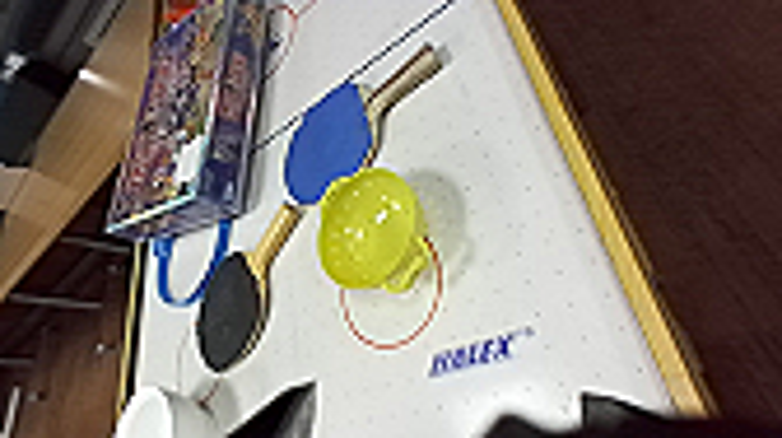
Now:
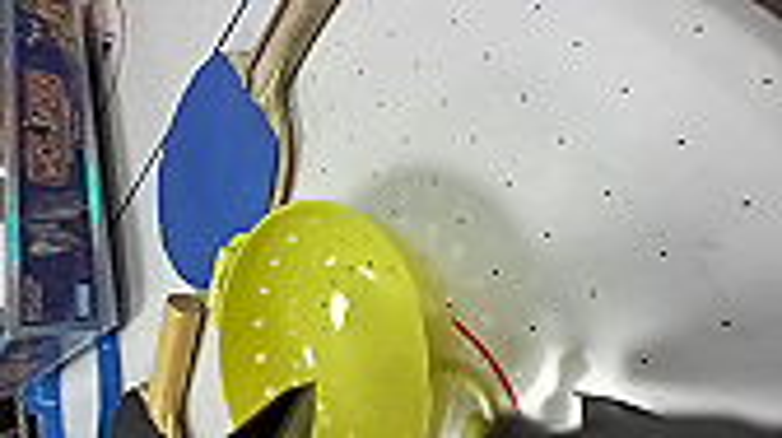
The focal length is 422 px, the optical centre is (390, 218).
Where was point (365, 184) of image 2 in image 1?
[406, 174]
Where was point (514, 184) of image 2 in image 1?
[469, 189]
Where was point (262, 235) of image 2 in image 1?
[357, 179]
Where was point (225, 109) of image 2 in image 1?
[348, 113]
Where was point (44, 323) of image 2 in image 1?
[209, 196]
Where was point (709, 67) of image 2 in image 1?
[544, 164]
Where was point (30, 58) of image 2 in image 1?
[236, 43]
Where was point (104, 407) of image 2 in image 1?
[215, 258]
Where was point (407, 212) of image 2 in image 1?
[423, 189]
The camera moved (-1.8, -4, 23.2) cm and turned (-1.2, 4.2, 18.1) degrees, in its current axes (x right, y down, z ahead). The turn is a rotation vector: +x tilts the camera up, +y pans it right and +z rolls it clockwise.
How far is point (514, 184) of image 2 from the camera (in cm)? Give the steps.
Match in image 1: (469, 189)
Lens distortion: small
Without the rotation = (469, 189) rotated by (1.2, -4.2, -18.1) degrees = (424, 162)
Disparity in x = 424 − 514 = -90 px
Pixels from centre = 424 − 390 = 34 px
Depth = (focal length × move right − pixels from centre × move ahead) ÷ disparity = (422 × (-1.8) − 34 × 23.2) ÷ (-90) = (-759.6 − 788.8) ÷ (-90) = -1548.4 ÷ (-90) = 17.2 cm
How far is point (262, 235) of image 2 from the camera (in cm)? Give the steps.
Match in image 1: (357, 179)
Lens distortion: small
Without the rotation = (357, 179) rotated by (1.2, -4.2, -18.1) degrees = (314, 187)
Disparity in x = 314 − 262 = 52 px
Pixels from centre = 314 − 390 = -76 px
Depth = (focal length × move right − pixels from centre × move ahead) ÷ disparity = (422 × (-1.8) − (-76) × 23.2) ÷ 52 = (-759.6 − (-1763.2)) ÷ 52 = 1003.6 ÷ 52 = 19.3 cm
